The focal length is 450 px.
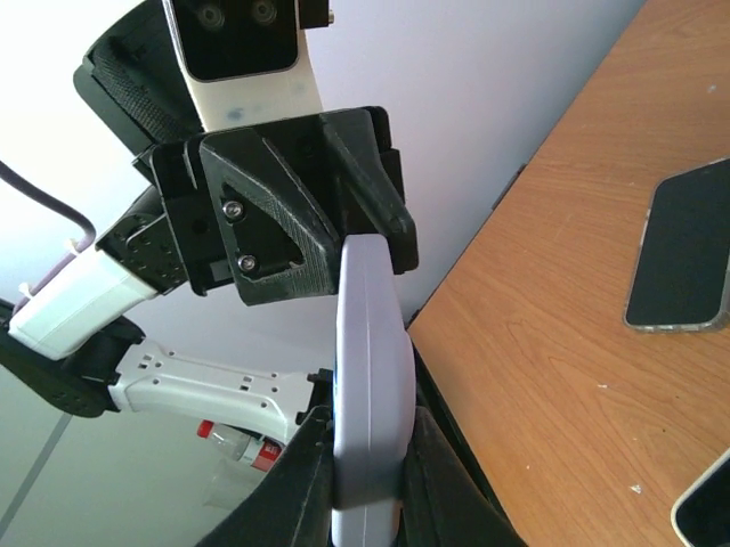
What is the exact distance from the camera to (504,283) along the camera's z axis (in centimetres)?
54.6

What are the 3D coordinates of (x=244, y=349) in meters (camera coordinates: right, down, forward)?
(-0.207, 0.135, 0.772)

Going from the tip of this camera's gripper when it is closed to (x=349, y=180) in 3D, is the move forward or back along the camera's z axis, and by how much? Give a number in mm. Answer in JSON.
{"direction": "forward", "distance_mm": 50}

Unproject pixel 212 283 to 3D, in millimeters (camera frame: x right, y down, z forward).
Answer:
(-65, 5, 192)

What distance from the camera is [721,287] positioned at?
0.993 ft

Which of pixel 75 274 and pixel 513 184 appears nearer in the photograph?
pixel 75 274

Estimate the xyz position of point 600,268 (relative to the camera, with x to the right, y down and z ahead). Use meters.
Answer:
(0.225, -0.003, 0.422)

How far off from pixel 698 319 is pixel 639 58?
392mm

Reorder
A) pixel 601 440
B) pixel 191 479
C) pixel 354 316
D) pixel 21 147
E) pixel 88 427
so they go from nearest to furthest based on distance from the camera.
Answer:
pixel 354 316 → pixel 601 440 → pixel 21 147 → pixel 88 427 → pixel 191 479

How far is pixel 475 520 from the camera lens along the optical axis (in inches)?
2.08

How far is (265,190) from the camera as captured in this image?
133mm

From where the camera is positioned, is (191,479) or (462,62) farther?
(191,479)

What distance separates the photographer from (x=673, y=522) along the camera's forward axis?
25.9 cm

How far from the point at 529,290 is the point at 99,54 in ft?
1.447

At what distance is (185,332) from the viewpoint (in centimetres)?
75.0

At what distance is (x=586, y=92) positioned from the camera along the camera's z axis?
1.988ft

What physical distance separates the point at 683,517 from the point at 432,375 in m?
0.337

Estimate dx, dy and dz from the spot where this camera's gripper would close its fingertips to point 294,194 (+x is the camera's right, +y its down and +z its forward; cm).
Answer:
(-2.2, -5.5, 3.3)

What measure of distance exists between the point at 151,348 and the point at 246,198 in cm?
35.7

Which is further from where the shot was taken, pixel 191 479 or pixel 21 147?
pixel 191 479

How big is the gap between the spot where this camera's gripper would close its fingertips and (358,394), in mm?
29

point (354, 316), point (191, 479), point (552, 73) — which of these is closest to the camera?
point (354, 316)

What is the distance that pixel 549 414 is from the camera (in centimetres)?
38.6

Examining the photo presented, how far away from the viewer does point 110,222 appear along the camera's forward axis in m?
0.673

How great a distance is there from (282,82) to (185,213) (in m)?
0.065

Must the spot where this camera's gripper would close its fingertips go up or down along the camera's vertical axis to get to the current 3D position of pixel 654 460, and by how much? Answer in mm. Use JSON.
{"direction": "down", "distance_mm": 94}

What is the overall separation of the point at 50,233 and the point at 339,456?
2.508ft
